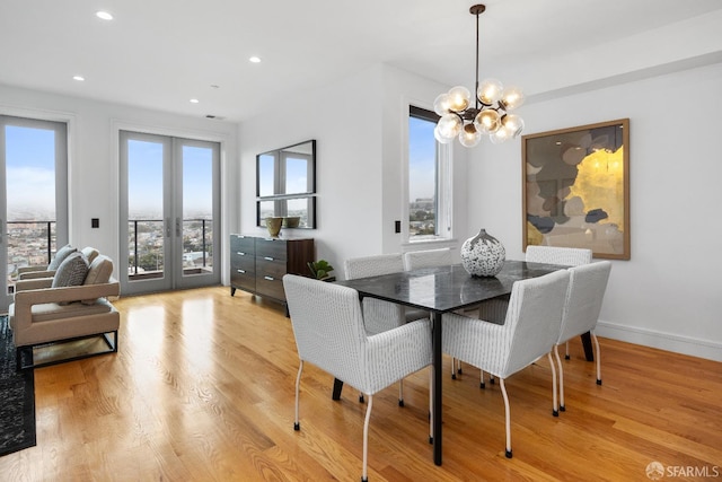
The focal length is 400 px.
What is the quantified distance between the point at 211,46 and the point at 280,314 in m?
2.76

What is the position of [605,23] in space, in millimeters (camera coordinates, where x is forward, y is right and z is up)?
(3031, 1859, 1658)

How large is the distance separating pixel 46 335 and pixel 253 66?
2903 millimetres

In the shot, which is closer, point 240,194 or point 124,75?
point 124,75

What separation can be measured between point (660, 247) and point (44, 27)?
5.30 metres

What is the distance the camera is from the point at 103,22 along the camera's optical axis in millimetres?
3010

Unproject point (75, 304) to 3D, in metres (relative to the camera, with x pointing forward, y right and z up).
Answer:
(3.20, -2.30, -0.51)

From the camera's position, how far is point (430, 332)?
197cm

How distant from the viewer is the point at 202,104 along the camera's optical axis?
524cm

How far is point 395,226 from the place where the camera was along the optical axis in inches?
158

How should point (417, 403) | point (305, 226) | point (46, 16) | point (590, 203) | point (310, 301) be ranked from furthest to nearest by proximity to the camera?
1. point (305, 226)
2. point (590, 203)
3. point (46, 16)
4. point (417, 403)
5. point (310, 301)

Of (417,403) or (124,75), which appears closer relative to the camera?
(417,403)

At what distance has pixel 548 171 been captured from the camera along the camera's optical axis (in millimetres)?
4004

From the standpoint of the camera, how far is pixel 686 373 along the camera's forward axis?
286cm

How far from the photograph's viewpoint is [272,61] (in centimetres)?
380

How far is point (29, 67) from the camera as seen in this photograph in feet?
12.9

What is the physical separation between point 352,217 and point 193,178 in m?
3.18

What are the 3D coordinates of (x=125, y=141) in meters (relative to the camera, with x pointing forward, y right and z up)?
(5.47, -3.23, 1.36)

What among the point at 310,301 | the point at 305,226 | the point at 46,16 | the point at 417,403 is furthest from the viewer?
the point at 305,226

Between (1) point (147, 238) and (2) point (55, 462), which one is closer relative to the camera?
(2) point (55, 462)

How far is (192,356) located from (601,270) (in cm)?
301

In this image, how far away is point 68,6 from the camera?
9.14 feet

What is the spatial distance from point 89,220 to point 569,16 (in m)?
5.60
